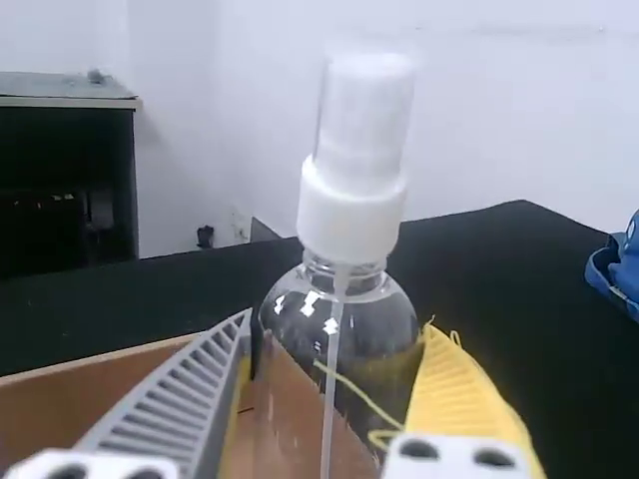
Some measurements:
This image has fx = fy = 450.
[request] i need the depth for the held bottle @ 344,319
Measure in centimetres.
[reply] That's 10.5 centimetres.
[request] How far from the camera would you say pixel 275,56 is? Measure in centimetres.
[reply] That's 106.2 centimetres.
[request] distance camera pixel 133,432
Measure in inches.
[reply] Roughly 3.1 inches from the viewpoint.
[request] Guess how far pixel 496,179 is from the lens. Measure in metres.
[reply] It's about 0.665 metres away.
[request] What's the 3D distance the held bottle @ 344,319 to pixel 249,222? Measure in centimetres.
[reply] I'd say 119.1 centimetres.
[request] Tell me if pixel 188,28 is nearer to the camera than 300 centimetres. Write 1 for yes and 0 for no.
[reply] 1
